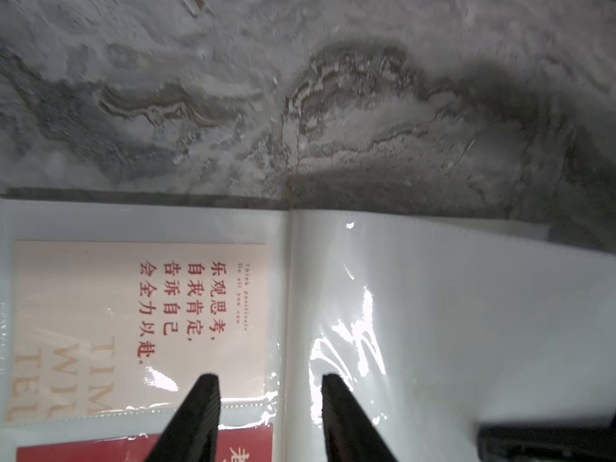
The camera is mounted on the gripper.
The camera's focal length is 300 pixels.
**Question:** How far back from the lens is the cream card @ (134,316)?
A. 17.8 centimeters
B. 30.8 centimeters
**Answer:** A.

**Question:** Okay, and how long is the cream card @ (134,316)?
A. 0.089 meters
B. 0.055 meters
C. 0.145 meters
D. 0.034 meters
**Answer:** C.

